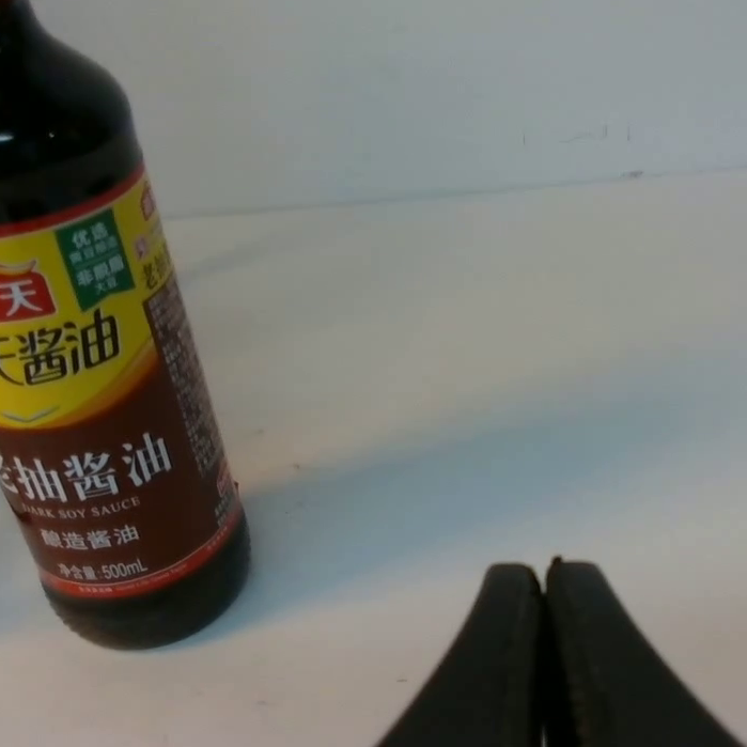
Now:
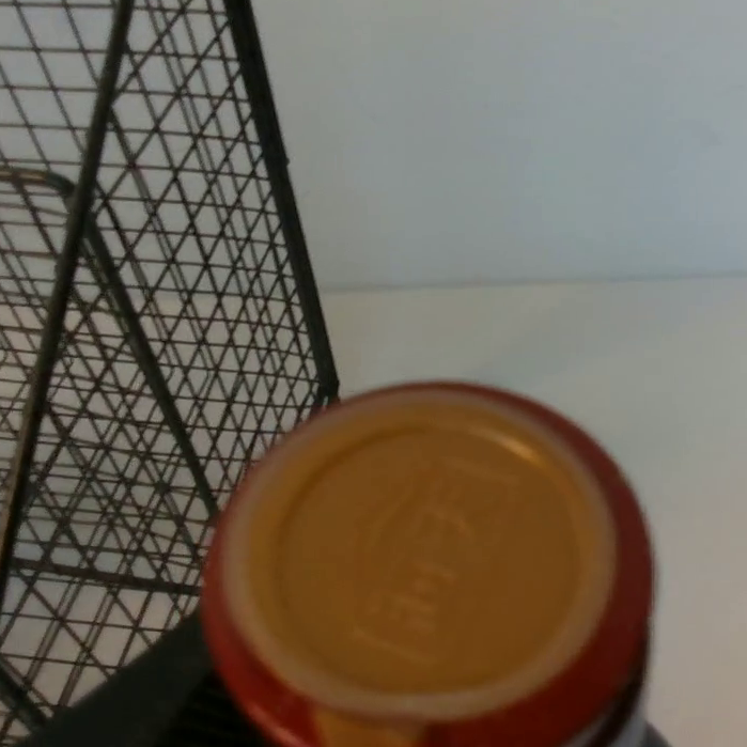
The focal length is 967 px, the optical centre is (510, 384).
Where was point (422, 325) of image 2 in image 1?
[172, 240]
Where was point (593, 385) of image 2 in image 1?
[303, 258]
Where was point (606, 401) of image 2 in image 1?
[311, 266]
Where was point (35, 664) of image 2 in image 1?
out of view
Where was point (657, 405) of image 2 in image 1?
[351, 264]
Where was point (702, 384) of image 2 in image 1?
[390, 251]
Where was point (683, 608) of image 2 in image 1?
[344, 362]
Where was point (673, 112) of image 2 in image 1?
[345, 51]
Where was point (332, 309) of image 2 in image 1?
hidden
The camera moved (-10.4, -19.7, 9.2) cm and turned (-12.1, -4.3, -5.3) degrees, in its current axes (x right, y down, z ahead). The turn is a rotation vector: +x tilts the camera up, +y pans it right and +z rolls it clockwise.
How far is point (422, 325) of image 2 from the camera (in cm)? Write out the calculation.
Same point in image 1: (172, 240)
Lens distortion: small
Without the rotation = (172, 240) rotated by (12.1, 4.3, 5.3) degrees = (259, -2)
Shift in y = -2 - 325 = -327 px
Pixels from centre = -2 - 384 = -386 px
Depth = (focal length · move down - pixels from centre · move ahead) / shift = (967 · (-19.7) - (-386) · 9.2) / (-327) = (-19049.9 - (-3551.2)) / (-327) = -15498.7 / (-327) = 47.4 cm
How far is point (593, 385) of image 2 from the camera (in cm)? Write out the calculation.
Same point in image 1: (303, 258)
Lens distortion: small
Without the rotation = (303, 258) rotated by (12.1, 4.3, 5.3) degrees = (392, 28)
Shift in y = 28 - 385 = -357 px
Pixels from centre = 28 - 384 = -356 px
Depth = (focal length · move down - pixels from centre · move ahead) / shift = (967 · (-19.7) - (-356) · 9.2) / (-357) = (-19049.9 - (-3275.2)) / (-357) = -15774.7 / (-357) = 44.2 cm
